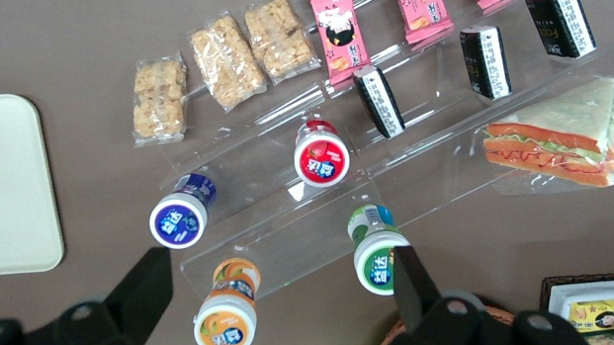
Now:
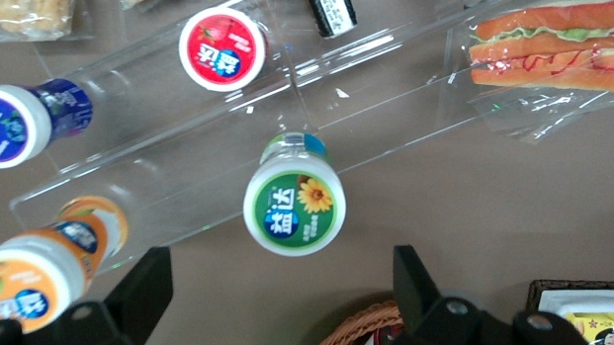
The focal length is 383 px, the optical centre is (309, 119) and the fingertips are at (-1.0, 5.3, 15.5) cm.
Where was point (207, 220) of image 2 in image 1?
[312, 267]
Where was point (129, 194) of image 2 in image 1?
[259, 254]
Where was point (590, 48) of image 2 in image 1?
[560, 155]
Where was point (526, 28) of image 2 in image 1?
[520, 135]
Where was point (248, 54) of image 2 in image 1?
[339, 163]
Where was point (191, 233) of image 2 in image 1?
[301, 276]
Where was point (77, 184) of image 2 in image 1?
[223, 250]
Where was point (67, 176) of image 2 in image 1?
[215, 244]
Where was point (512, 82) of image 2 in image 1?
[514, 165]
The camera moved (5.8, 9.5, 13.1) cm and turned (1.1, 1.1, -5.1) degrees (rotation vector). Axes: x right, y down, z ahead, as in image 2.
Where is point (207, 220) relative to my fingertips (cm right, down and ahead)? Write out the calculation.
In image 1: (312, 267)
Lens distortion: small
Corrected for the turn = (312, 267) rotated by (-1.1, -1.1, 5.1) degrees = (291, 275)
Shift in x = 291 - 207 = 84 px
Pixels from centre = 291 - 309 = -18 px
Depth = (focal length * move right - pixels from centre * move ahead) / shift = (383 * 5.8 - (-18) * 13.1) / 84 = (2221.4 - (-235.8)) / 84 = 2457.2 / 84 = 29.3 cm
Right of the camera = (x - centre x) * depth / focal length = (207 - 309) * 29.3 / 383 = -7.8 cm
Down from the camera = (y - centre y) * depth / focal length = (220 - 119) * 29.3 / 383 = 7.7 cm
Offset = (right, down, depth) - fingertips = (-7.8, 7.7, 29.3) - (-1.0, 5.3, 15.5) = (-6.8, 2.4, 13.8) cm
Is that point where the fingertips would close? no
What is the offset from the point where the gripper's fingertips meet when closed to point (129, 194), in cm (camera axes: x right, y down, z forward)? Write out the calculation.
In image 1: (259, 254)
Lens distortion: small
Corrected for the turn = (259, 254) rotated by (-1.1, -1.1, 5.1) degrees = (239, 257)
Shift in x = 239 - 129 = 110 px
Pixels from centre = 239 - 309 = -70 px
Depth = (focal length * move right - pixels from centre * move ahead) / shift = (383 * 5.8 - (-70) * 13.1) / 110 = (2221.4 - (-917)) / 110 = 3138.4 / 110 = 28.5 cm
Right of the camera: about -13.6 cm
Down from the camera: about 5.6 cm
Offset = (right, down, depth) - fingertips = (-13.6, 5.6, 28.5) - (-1.0, 5.3, 15.5) = (-12.6, 0.3, 13.0) cm
Is that point where the fingertips would close? no
